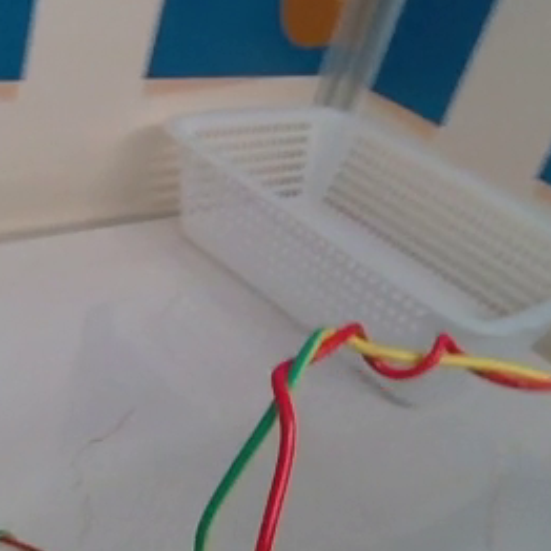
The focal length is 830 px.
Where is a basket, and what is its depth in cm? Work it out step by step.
Pixel: (343, 261)
Opposite edges: (172, 133), (546, 331)
Size in pixels = sqrt((546 - 172)^2 + (331 - 133)^2) = 423 px
True size: about 33.0 cm
Depth = focal length * true size / size in pixels = 830 * 33.0 / 423 = 64.8 cm
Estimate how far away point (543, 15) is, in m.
0.739
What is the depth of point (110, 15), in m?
0.670
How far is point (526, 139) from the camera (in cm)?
77.1
